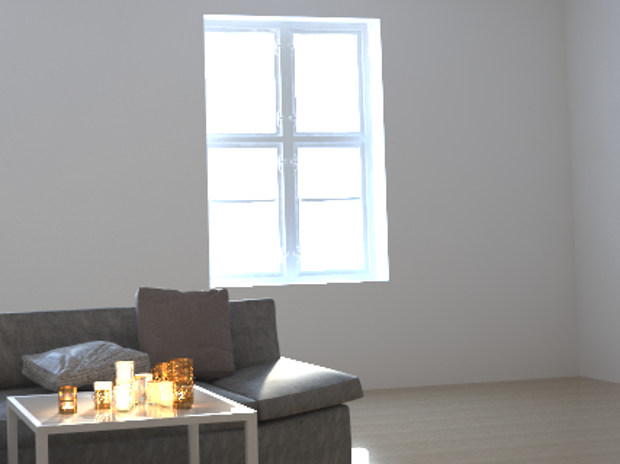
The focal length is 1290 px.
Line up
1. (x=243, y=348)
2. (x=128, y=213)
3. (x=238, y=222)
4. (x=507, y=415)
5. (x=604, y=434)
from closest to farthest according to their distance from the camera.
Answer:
(x=243, y=348), (x=604, y=434), (x=507, y=415), (x=128, y=213), (x=238, y=222)

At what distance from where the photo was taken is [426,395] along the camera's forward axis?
26.5 feet

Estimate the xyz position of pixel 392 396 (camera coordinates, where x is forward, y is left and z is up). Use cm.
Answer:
(803, -50, -100)

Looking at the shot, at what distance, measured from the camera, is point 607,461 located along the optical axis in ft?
19.1

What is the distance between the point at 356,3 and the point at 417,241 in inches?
63.1

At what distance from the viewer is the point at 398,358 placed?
8.45 metres

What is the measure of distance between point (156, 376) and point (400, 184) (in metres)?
4.26

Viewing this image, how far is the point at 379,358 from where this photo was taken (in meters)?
8.40

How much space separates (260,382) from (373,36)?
3.92m

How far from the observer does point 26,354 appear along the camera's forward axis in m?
5.31

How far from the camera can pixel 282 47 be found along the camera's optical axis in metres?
8.39

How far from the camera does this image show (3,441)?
4511mm

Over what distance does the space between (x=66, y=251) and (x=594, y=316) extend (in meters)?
3.52

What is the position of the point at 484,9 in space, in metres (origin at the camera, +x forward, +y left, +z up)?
(8.68, -1.17, 1.50)

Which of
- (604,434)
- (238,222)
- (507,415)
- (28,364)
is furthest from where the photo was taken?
(238,222)

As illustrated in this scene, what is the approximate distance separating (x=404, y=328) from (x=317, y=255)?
0.73 metres

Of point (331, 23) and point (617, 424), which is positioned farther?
point (331, 23)

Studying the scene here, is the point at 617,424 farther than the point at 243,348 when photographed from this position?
Yes

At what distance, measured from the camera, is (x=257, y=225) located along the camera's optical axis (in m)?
8.38

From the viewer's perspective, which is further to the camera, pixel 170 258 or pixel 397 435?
pixel 170 258

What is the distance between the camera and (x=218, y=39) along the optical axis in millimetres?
8291

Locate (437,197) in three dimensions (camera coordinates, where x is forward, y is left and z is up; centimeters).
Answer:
(855, -84, 23)

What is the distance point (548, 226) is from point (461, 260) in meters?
0.69
